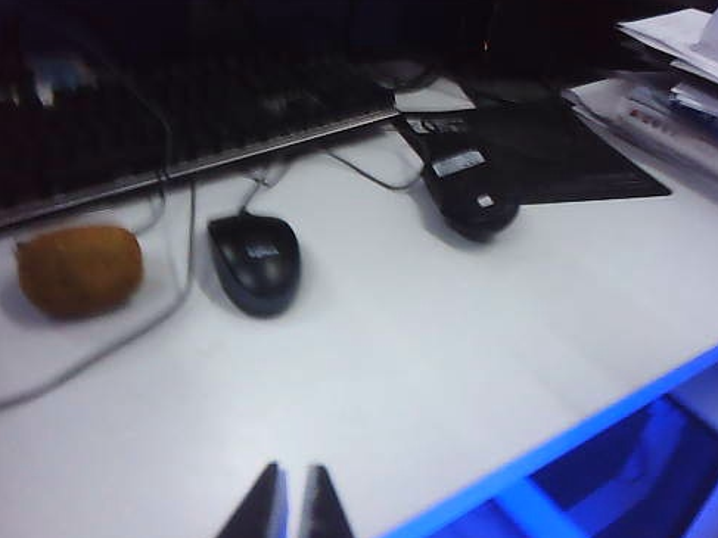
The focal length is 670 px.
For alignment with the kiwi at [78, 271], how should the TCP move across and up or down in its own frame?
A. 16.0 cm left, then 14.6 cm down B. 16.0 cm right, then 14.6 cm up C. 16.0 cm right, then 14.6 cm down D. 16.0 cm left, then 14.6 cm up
A
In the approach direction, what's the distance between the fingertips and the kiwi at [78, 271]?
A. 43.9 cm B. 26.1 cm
B
